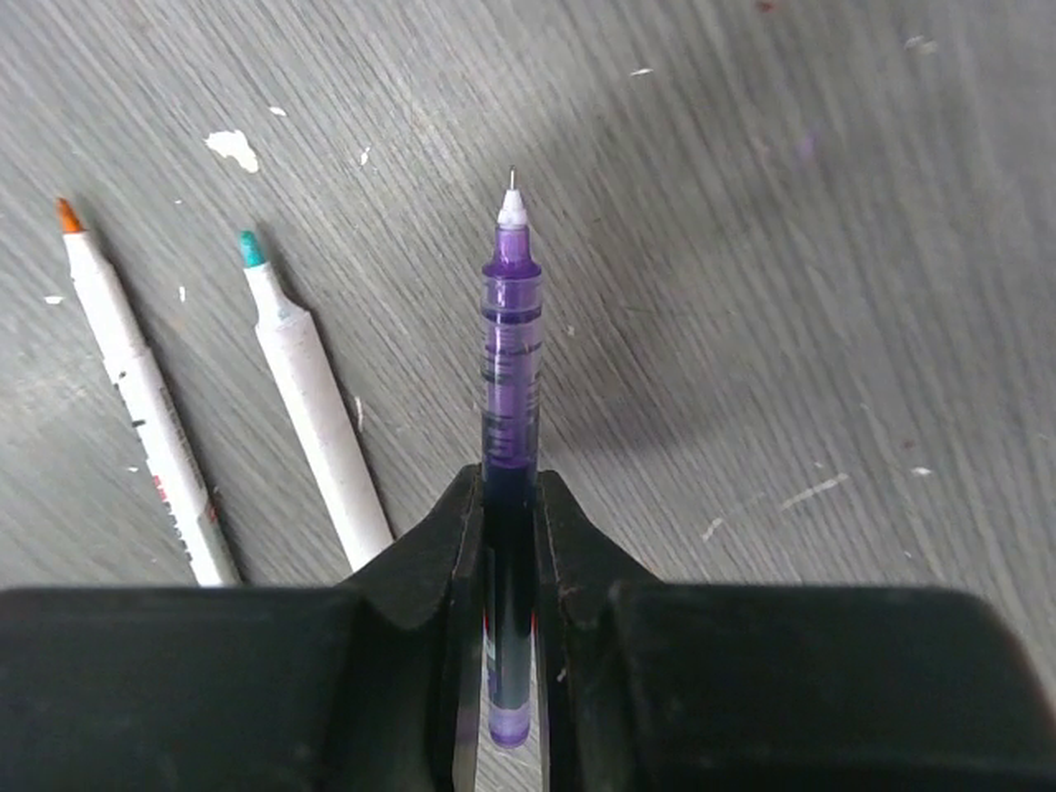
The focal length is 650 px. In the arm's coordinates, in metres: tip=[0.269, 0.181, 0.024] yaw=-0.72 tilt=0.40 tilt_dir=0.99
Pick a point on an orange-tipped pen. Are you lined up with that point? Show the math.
Orange-tipped pen: pixel (71, 226)
Spot straight below the gripper: (514, 448)
Offset right in the image ≈ -0.094 m
Offset up in the image ≈ 0.056 m
Image right, in the arm's axes = (cos(yaw), sin(yaw)) = (cos(-0.72), sin(-0.72)) = (0.752, -0.659)
Image up, in the arm's axes = (-sin(yaw), cos(yaw)) = (0.659, 0.752)
Move = offset right × image right + offset up × image up = -0.094 × (0.752, -0.659) + 0.056 × (0.659, 0.752) = (-0.034, 0.104) m
Goal = tip + move = (0.269, 0.181) + (-0.034, 0.104) = (0.235, 0.285) m
Length of the move = √((-0.034)² + 0.104²) = 0.109 m
Lined up (within 0.02 m)? 0.109 ≥ 0.02, so no
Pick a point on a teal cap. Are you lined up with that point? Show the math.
Teal cap: pixel (251, 248)
Spot straight below the gripper: (514, 448)
Offset right in the image ≈ -0.055 m
Offset up in the image ≈ 0.052 m
Image right, in the arm's axes = (cos(yaw), sin(yaw)) = (cos(-0.72), sin(-0.72)) = (0.752, -0.659)
Image up, in the arm's axes = (-sin(yaw), cos(yaw)) = (0.659, 0.752)
Move = offset right × image right + offset up × image up = -0.055 × (0.752, -0.659) + 0.052 × (0.659, 0.752) = (-0.007, 0.075) m
Goal = tip + move = (0.269, 0.181) + (-0.007, 0.075) = (0.262, 0.256) m
Length of the move = √((-0.007)² + 0.075²) = 0.075 m
Lined up (within 0.02 m)? 0.075 ≥ 0.02, so no
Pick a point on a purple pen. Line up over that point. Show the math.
Purple pen: pixel (512, 306)
Spot straight below the gripper: (514, 448)
Offset right in the image ≈ 0.003 m
Offset up in the image ≈ 0.053 m
Image right, in the arm's axes = (cos(yaw), sin(yaw)) = (cos(-0.72), sin(-0.72)) = (0.752, -0.659)
Image up, in the arm's axes = (-sin(yaw), cos(yaw)) = (0.659, 0.752)
Move = offset right × image right + offset up × image up = 0.003 × (0.752, -0.659) + 0.053 × (0.659, 0.752) = (0.037, 0.038) m
Goal = tip + move = (0.269, 0.181) + (0.037, 0.038) = (0.306, 0.219) m
Length of the move = √(0.037² + 0.038²) = 0.053 m
Lined up already (within 0.02 m)? 0.053 ≥ 0.02, so no
